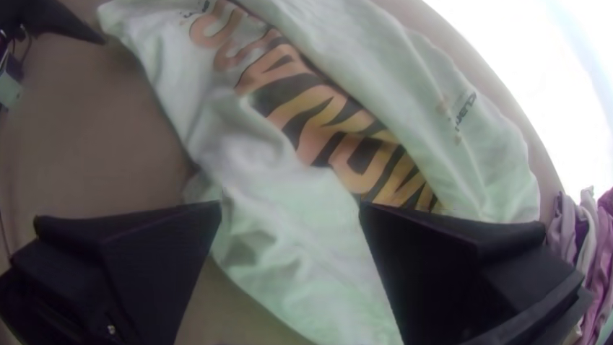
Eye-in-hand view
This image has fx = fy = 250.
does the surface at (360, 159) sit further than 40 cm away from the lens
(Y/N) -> N
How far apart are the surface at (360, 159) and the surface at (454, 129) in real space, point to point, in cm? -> 9.6 cm
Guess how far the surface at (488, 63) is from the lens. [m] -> 0.299 m
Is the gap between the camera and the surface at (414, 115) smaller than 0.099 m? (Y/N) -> N
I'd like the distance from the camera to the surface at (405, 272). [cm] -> 7.7 cm
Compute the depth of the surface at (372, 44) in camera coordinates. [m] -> 0.229 m
